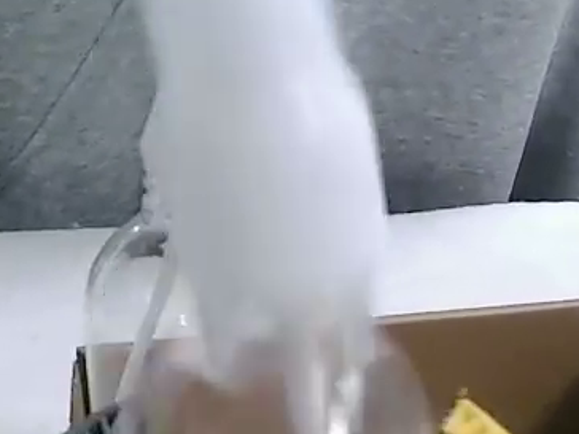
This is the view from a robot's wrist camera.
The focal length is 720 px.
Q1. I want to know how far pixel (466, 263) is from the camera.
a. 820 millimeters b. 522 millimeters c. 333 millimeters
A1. c. 333 millimeters

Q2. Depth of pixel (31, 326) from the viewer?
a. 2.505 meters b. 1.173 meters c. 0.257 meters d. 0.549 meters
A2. c. 0.257 meters

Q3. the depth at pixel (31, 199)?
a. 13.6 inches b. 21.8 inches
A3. a. 13.6 inches

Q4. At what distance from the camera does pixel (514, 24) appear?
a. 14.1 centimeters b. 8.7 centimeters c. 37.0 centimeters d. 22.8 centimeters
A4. c. 37.0 centimeters

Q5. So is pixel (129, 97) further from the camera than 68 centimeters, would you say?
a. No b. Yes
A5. a. No

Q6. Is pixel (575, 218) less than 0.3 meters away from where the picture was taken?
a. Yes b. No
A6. b. No

